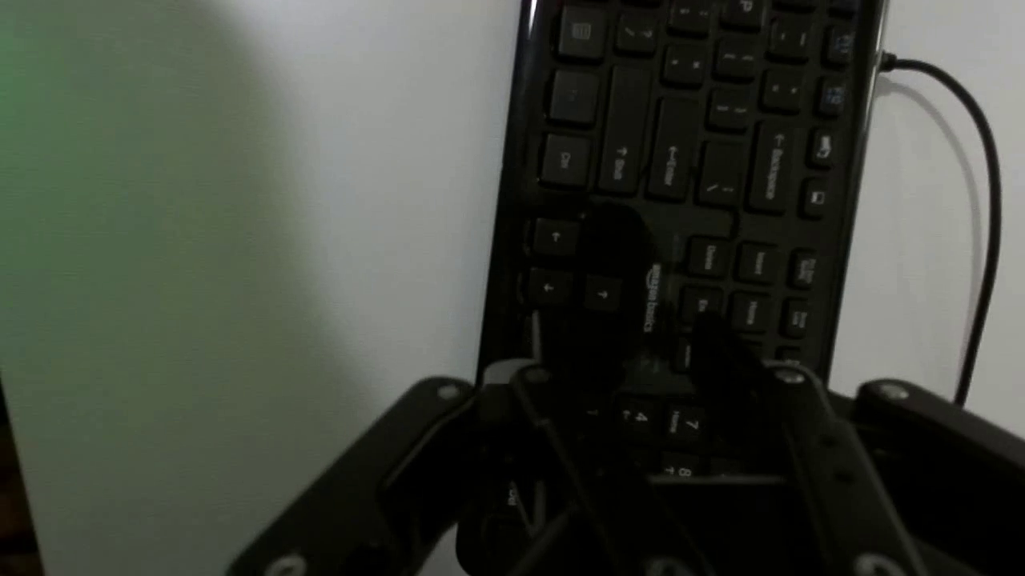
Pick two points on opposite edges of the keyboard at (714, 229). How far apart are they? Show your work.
Physical size ≈ 13.5 cm
Edge pixels: (498, 202), (849, 247)
Apparent size = √((849 − 498)² + (247 − 202)²) = 354 px
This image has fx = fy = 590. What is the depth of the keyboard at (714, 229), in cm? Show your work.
Distance from the camera = focal length × physical size / apparent size = 590 × 13.5 / 354 = 22.5 cm
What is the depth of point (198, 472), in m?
0.231
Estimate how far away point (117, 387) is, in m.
0.226
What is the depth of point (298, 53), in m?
0.221
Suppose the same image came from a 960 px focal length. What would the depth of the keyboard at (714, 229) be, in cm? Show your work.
Distance from the camera = focal length × physical size / apparent size = 960 × 13.5 / 354 = 36.6 cm
